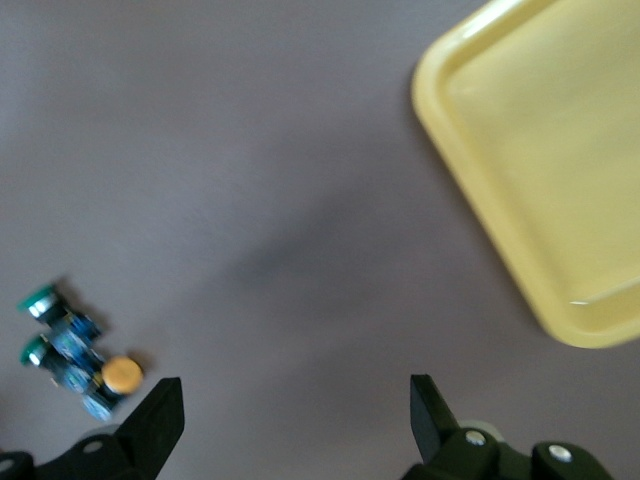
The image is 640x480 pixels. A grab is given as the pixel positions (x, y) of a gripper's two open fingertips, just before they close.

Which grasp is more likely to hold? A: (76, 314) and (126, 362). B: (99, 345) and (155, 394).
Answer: B

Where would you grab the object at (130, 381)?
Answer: [[99, 344], [157, 393]]

